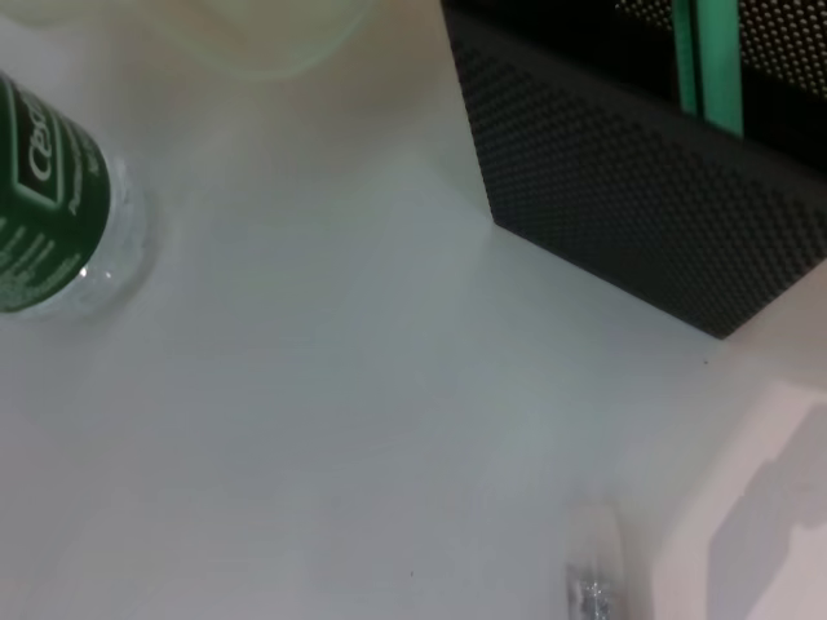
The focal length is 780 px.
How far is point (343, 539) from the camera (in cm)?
21.6
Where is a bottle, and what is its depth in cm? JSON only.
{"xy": [73, 212], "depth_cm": 20.1}
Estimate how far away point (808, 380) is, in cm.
20.4
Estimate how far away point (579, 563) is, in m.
0.204
